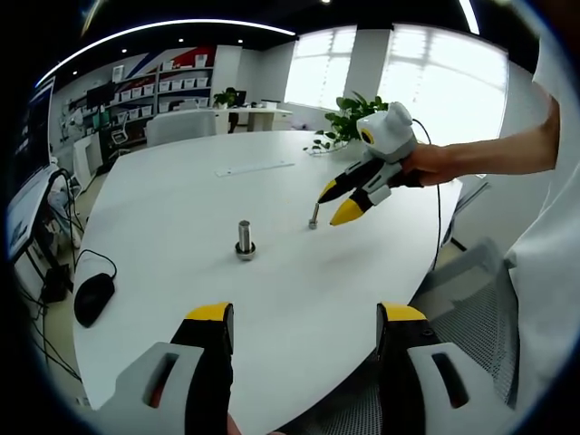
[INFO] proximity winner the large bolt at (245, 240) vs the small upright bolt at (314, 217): The large bolt.
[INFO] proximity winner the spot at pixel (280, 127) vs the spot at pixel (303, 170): The spot at pixel (303, 170).
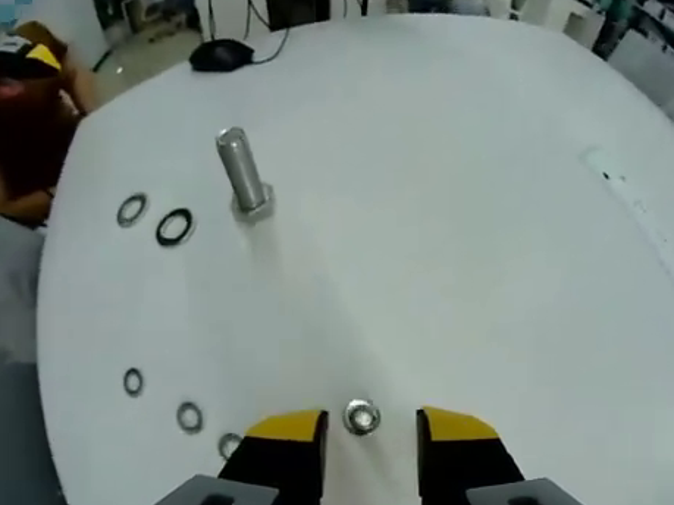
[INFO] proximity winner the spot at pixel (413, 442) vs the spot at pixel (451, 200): The spot at pixel (413, 442).
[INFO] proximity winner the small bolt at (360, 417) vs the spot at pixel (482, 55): The small bolt at (360, 417).
